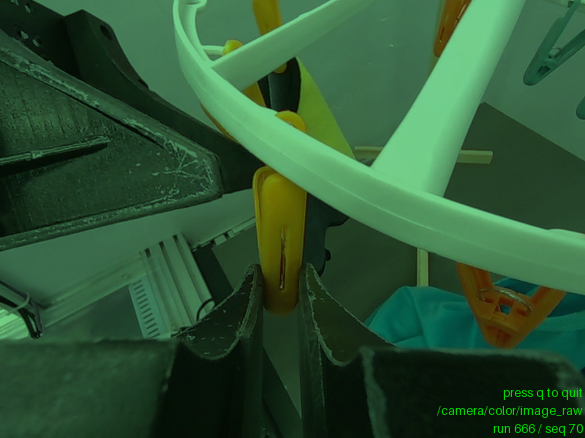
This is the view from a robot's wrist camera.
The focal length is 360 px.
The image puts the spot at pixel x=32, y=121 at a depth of 10.4 centimetres.
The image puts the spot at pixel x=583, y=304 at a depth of 31.1 centimetres.
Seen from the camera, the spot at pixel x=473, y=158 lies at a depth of 71.8 centimetres.
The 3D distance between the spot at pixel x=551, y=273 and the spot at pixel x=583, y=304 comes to 29.5 centimetres.
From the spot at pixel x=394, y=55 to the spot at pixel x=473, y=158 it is 25.9 centimetres.
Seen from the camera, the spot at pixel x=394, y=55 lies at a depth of 68.6 centimetres.
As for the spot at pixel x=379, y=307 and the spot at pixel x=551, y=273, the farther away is the spot at pixel x=379, y=307.
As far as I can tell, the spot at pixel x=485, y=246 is 9.1 centimetres from the camera.
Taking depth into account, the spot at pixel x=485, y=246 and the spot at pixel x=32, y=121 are 13.1 centimetres apart.
